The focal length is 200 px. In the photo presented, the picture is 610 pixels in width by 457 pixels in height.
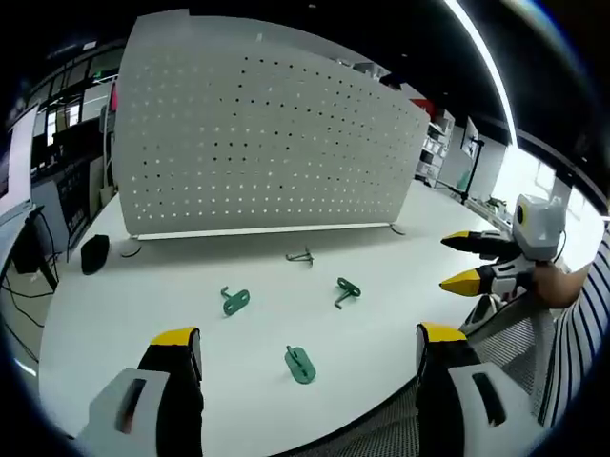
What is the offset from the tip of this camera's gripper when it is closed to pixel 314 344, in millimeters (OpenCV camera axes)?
(12, 86, 102)

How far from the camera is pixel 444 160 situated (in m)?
3.774

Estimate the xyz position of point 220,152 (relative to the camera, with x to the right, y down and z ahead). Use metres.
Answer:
(-0.144, -0.138, 0.297)

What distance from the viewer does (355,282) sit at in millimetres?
343

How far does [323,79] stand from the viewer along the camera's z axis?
0.287 m

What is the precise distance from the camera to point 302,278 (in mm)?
328

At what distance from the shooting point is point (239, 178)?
33.8 centimetres

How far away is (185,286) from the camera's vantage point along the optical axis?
0.833 ft

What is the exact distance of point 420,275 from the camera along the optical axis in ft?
1.297

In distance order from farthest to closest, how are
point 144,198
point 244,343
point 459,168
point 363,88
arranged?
1. point 459,168
2. point 363,88
3. point 144,198
4. point 244,343

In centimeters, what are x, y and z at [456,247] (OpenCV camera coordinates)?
(22.9, 1.9, 24.7)

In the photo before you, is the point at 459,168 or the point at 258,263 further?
the point at 459,168

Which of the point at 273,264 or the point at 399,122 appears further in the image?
the point at 399,122

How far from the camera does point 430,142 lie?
3.132 m

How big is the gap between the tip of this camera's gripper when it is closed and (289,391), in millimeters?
124

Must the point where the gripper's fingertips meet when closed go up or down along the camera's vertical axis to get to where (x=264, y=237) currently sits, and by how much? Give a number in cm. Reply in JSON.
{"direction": "up", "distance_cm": 4.5}

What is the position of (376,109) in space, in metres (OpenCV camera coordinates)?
(0.154, -0.277, 0.361)

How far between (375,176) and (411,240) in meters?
0.228

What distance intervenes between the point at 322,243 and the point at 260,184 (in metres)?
0.179

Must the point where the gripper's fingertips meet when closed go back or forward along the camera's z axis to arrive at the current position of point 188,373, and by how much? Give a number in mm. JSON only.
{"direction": "back", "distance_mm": 70}

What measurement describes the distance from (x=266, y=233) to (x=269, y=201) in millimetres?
72

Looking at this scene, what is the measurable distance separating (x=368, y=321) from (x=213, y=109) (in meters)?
0.408

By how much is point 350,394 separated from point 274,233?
337 mm

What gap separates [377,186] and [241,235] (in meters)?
0.352

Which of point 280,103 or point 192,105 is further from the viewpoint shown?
point 280,103

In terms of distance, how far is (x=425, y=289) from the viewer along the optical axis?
354mm

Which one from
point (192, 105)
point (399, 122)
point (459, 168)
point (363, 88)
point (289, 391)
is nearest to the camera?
point (289, 391)
